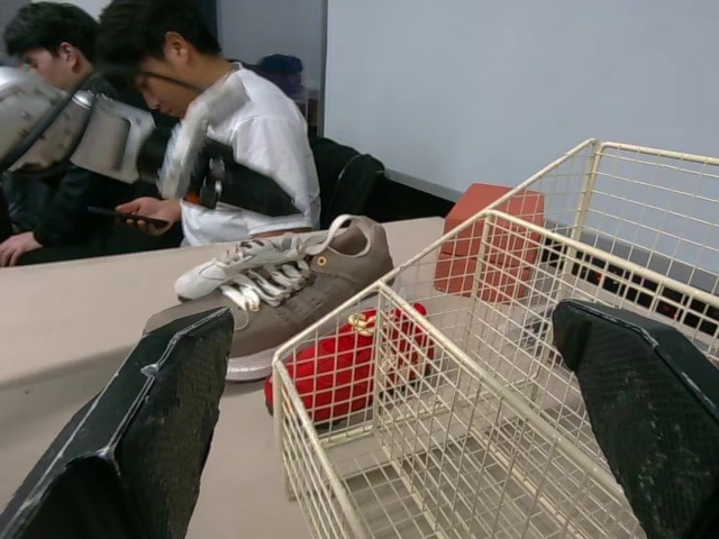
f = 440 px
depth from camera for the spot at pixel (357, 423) about 31.9 centimeters
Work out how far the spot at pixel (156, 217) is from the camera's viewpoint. about 96.8 centimeters
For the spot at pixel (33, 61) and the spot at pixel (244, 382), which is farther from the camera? the spot at pixel (33, 61)
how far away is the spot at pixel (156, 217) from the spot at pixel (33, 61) about 51.4 centimeters
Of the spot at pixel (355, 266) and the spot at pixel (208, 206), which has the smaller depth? the spot at pixel (208, 206)
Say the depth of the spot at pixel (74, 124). about 29.4 centimeters
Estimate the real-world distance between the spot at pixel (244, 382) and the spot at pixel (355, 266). about 14.0 centimeters
